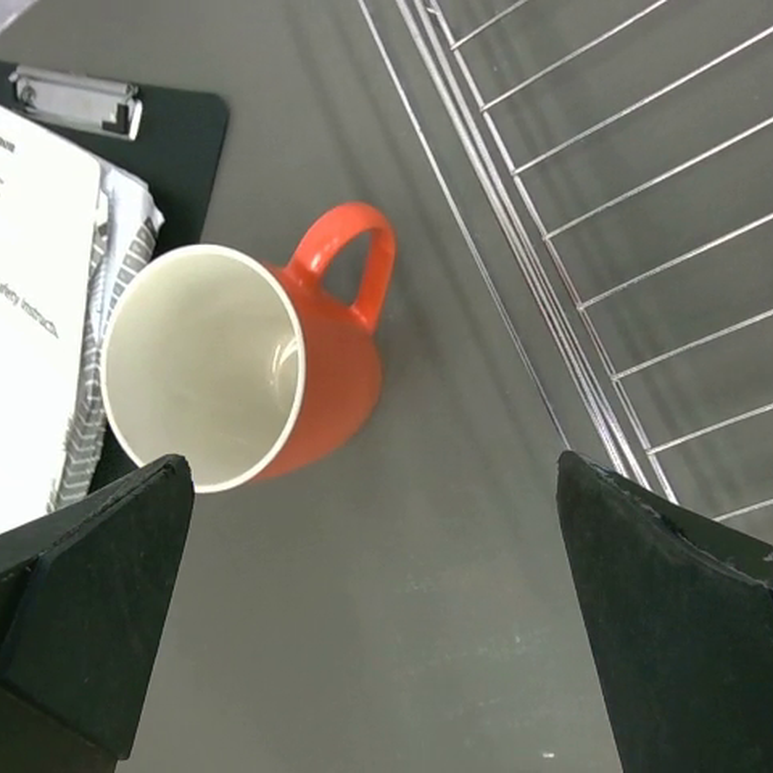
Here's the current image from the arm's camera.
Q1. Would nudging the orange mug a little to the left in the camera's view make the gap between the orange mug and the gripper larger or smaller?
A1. Larger.

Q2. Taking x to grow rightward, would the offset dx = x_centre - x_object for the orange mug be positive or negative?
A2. Positive.

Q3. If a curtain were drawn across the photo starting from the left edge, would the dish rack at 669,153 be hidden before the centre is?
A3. No.

